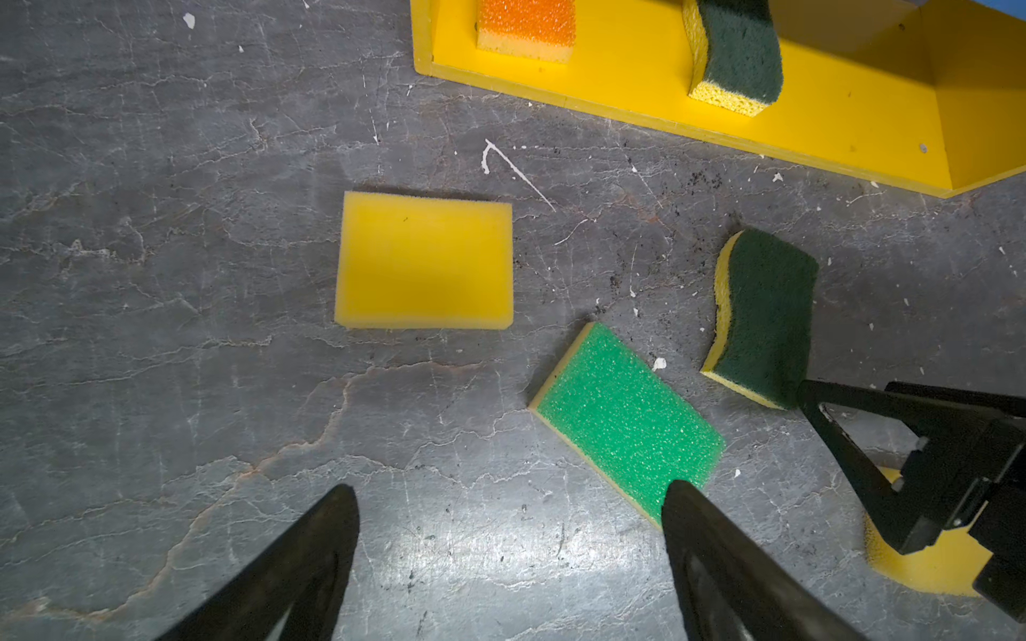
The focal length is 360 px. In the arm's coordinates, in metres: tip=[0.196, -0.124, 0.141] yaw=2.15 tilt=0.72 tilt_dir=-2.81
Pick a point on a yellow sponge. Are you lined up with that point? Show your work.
Yellow sponge: pixel (425, 260)
Spot straight below the gripper: (462, 445)
Offset right in the image ≈ -0.027 m
Offset up in the image ≈ 0.099 m
Image right, in the arm's axes = (cos(yaw), sin(yaw)) = (cos(2.15), sin(2.15)) = (-0.547, 0.837)
Image up, in the arm's axes = (-sin(yaw), cos(yaw)) = (-0.837, -0.547)
Move = offset right × image right + offset up × image up = -0.027 × (-0.547, 0.837) + 0.099 × (-0.837, -0.547) = (-0.068, -0.077) m
Target = tip + move = (0.196, -0.124) + (-0.068, -0.077) = (0.128, -0.201) m
Length of the move = √((-0.068)² + (-0.077)²) = 0.103 m
Lined up (within 0.02 m)? 0.103 ≥ 0.02, so no
